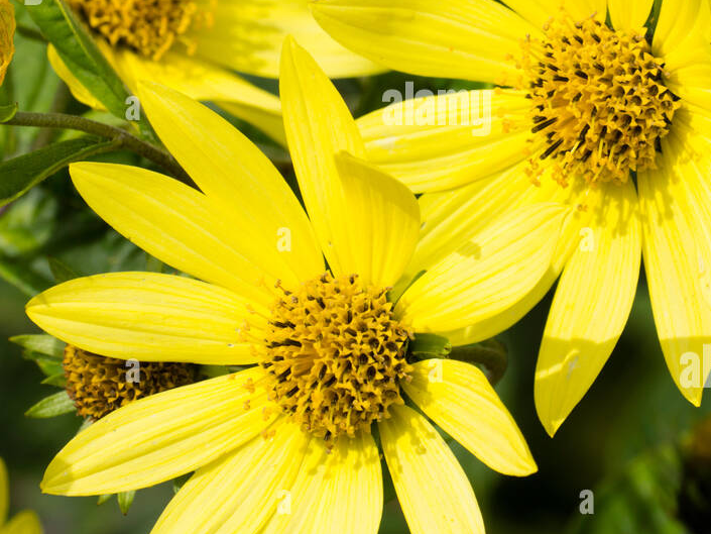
> What is the direct line distance between the yellow flower seen at (291, 365) and the yellow petal seen at (686, 268)?
Approximately 42 millimetres
> What is the direct line distance between the yellow disc floret seen at (595, 101) and the spot at (265, 255)?
Approximately 38 millimetres
> What is the direct line distance between the spot at (238, 12) and the spot at (346, 249)?
Approximately 45 millimetres
> What's the distance from my viewpoint to the yellow petal seen at (686, 268)?
Approximately 213 millimetres
> how about the yellow flower seen at (291, 365), is it farther than 100 millimetres from the camera
Yes
> Measure how much further back the spot at (238, 12) is relative to the spot at (363, 305).
Approximately 32 millimetres
